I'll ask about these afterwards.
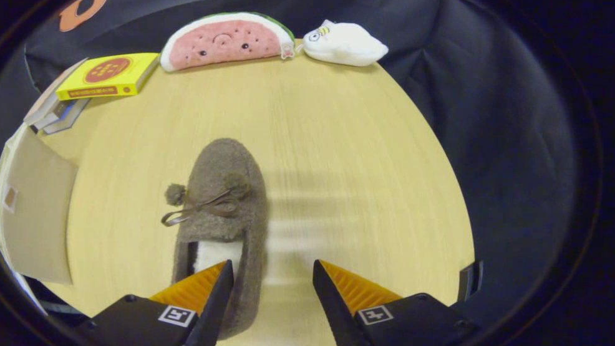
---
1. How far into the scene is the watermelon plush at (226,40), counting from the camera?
0.299 m
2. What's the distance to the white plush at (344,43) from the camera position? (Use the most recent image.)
0.342 m
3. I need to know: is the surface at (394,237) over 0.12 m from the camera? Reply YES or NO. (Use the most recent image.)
YES
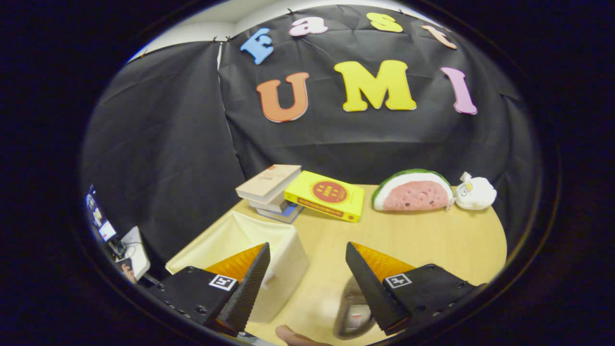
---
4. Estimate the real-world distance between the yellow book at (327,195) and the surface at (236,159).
0.830 m
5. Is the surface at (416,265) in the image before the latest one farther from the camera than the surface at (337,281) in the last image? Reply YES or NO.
NO
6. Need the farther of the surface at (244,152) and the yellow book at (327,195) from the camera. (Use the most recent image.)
the surface at (244,152)
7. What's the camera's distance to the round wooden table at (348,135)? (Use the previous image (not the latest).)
0.314 m
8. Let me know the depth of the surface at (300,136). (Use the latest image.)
0.823 m
